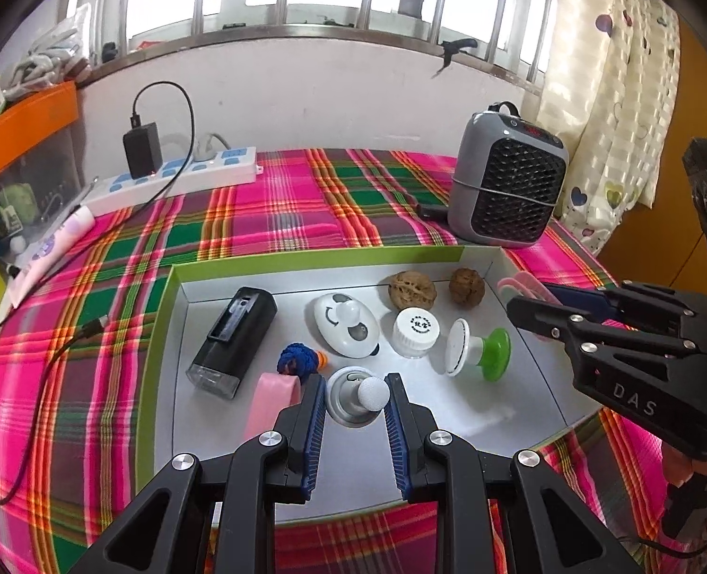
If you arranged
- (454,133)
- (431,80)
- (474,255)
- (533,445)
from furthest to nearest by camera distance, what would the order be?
(454,133) > (431,80) > (474,255) > (533,445)

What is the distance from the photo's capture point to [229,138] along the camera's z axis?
1.381 ft

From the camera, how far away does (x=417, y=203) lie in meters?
0.319

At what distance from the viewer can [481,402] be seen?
0.152 m

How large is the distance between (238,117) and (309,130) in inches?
5.01

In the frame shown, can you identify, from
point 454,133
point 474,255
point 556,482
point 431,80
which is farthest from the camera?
point 454,133

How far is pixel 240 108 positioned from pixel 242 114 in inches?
0.40

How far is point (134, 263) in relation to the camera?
0.205 m

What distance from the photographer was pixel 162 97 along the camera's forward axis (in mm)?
328

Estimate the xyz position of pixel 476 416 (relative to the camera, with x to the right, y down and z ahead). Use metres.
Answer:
(0.071, 0.073, 0.145)

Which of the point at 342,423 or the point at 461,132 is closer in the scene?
the point at 342,423

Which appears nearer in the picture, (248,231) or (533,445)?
(533,445)

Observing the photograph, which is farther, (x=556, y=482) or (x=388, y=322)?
(x=388, y=322)

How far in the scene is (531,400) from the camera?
0.153 m

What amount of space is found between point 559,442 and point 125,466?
10.07 inches

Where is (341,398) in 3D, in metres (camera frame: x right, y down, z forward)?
(-0.004, 0.041, 0.103)

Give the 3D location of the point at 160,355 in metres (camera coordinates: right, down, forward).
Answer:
(-0.099, 0.033, 0.123)

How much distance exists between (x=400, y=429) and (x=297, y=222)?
0.711ft

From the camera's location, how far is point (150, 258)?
0.211 meters

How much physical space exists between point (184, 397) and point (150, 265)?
0.445 feet

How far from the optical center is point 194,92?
0.345 meters

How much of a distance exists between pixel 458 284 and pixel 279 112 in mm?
421

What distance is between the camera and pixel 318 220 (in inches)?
10.39
